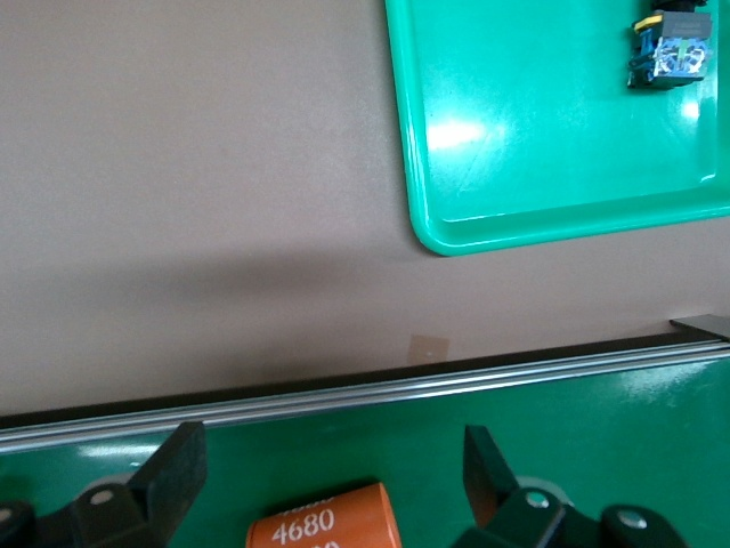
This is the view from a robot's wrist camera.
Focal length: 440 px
Can you measure pixel (378, 321) to the orange cylinder at (325, 528)? Give it in meters. Leave out the unit.
0.136
Under 0.6 metres from the camera, the orange cylinder at (325, 528)?
yes
Roughly how much farther back than pixel (594, 443) is pixel (573, 339)? Give it in meters. Leave out the unit.
0.064
Could you work out the distance between pixel (212, 122) and pixel (58, 273)? Give it in meters. Leave out the unit.
0.148
Let me know the depth of pixel (460, 341). Give it in meters. Leave out the unit.
0.328
